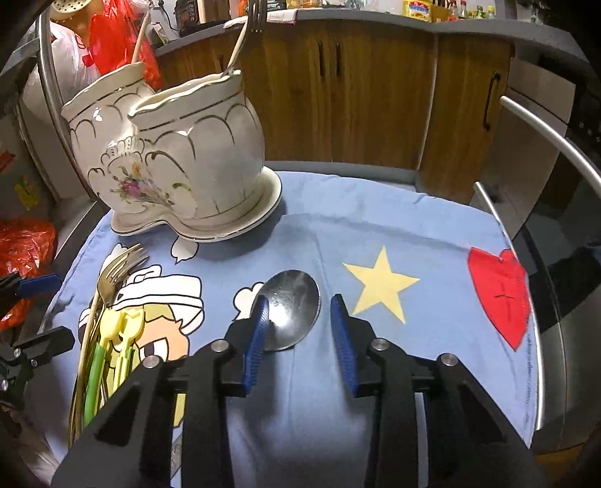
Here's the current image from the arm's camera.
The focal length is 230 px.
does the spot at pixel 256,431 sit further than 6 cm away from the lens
yes
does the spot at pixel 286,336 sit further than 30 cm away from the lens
no
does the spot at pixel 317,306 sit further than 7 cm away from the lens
yes
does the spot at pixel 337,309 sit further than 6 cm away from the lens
yes
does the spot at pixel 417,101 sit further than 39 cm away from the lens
yes
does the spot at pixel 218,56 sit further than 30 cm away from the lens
yes
